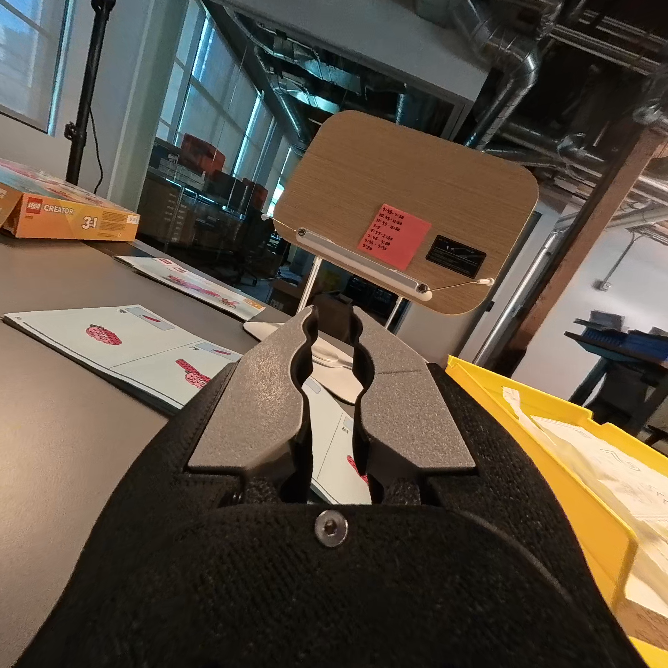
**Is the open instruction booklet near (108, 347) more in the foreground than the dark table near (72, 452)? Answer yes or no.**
No.

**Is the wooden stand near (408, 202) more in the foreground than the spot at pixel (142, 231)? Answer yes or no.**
Yes.

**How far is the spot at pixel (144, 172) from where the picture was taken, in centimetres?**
Around 303.0 centimetres.

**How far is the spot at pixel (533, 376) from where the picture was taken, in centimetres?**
Around 416.6 centimetres.

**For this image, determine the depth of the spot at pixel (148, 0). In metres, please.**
Around 2.368 metres.

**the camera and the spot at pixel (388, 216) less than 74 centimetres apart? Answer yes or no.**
Yes.

